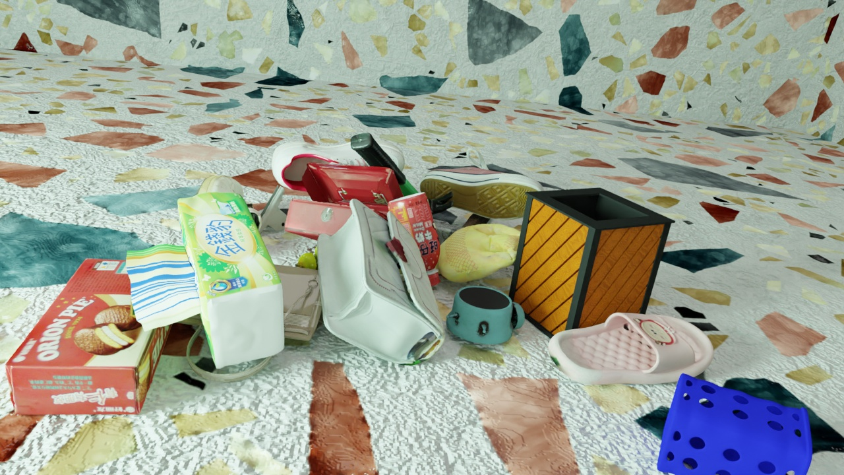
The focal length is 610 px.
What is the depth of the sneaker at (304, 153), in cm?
105.2
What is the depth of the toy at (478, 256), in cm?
94.8
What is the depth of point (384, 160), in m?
1.001
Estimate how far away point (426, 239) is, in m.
0.869
